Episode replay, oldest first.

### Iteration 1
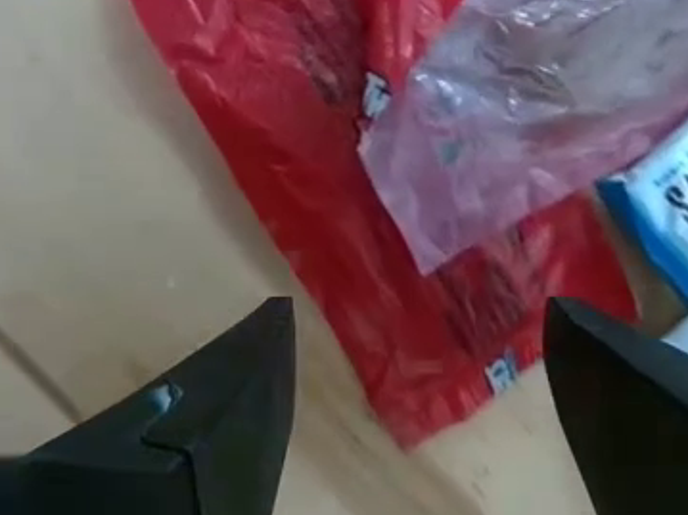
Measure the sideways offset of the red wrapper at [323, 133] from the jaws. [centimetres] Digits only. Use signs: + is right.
-2.1

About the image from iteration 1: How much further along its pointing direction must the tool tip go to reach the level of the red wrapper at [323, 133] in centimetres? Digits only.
1.8


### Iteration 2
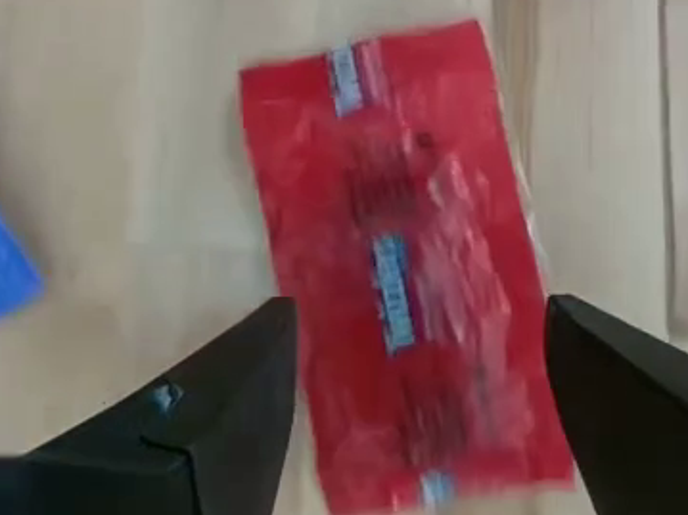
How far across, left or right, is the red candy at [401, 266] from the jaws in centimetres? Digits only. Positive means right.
-0.6

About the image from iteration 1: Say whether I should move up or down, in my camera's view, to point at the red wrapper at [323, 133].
up

